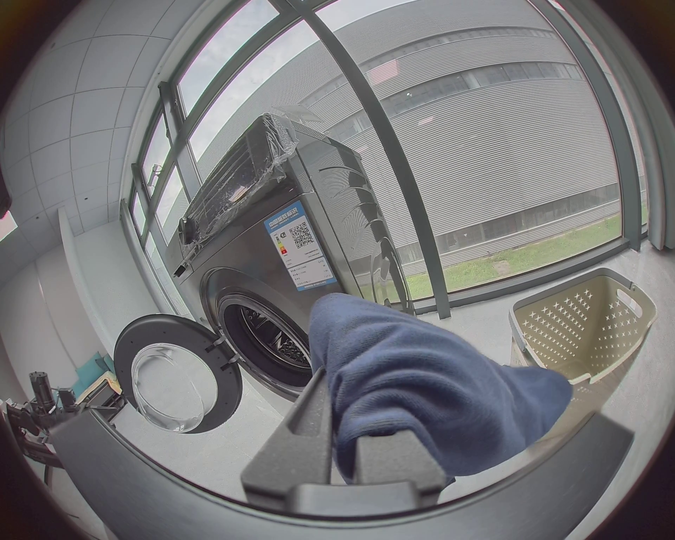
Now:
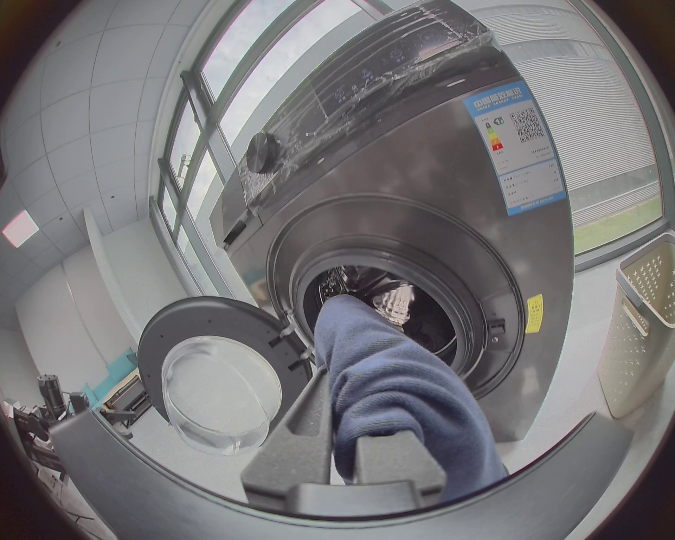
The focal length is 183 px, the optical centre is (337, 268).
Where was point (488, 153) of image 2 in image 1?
[280, 255]
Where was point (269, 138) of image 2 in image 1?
[188, 222]
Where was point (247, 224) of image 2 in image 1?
[186, 268]
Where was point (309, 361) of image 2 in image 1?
[237, 363]
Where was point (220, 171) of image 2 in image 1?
[186, 187]
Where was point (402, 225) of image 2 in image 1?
[255, 287]
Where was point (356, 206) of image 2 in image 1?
[233, 273]
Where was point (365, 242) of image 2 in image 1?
[243, 293]
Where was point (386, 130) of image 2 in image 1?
[235, 237]
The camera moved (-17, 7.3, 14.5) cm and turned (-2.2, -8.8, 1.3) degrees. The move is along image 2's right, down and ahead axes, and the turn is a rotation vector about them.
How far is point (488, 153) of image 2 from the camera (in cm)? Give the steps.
Match in image 1: (280, 255)
Lens distortion: too large to triangulate
Estimated depth: about 11.3 cm
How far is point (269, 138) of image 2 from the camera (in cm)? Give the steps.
Match in image 1: (188, 222)
Lens distortion: too large to triangulate
Estimated depth: about 20.2 cm
